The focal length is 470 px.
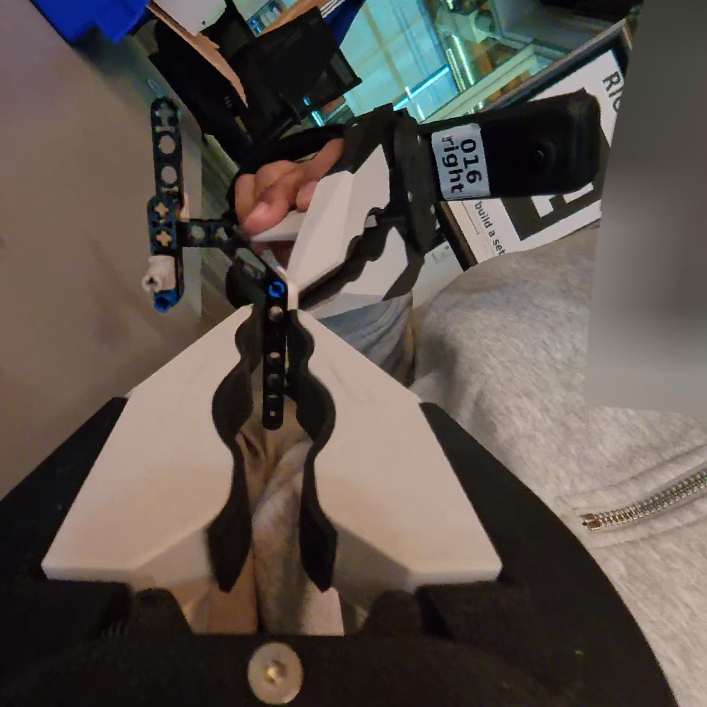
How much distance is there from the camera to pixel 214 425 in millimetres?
85

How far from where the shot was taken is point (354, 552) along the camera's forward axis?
0.069 metres

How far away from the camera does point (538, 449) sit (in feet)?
0.783

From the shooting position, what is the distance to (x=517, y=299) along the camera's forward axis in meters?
0.314

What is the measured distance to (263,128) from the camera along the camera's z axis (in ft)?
6.681

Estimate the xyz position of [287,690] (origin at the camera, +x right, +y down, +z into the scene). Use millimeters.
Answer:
(-8, 38, 52)

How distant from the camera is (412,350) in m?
0.359

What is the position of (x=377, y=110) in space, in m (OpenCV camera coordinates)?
(0.009, -0.117, 0.229)

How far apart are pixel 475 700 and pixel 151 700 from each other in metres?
0.033

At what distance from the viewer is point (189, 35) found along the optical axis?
1.220 ft

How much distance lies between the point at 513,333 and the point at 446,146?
0.372 feet

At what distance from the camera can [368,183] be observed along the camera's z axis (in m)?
0.212

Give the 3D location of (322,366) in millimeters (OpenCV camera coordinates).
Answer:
(-8, 3, 105)

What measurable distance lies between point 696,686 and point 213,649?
0.193 m

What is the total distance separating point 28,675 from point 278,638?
27mm

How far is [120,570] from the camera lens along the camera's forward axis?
60 millimetres
